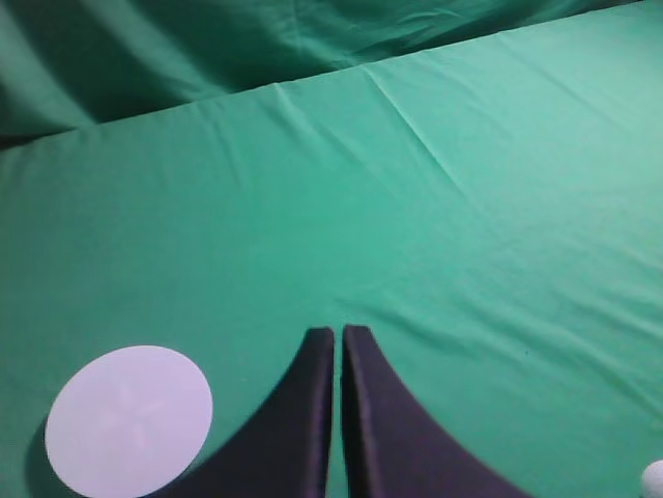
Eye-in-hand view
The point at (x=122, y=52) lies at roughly 64 centimeters from the camera.
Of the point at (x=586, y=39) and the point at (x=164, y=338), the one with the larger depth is the point at (x=586, y=39).
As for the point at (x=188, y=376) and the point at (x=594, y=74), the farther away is the point at (x=594, y=74).
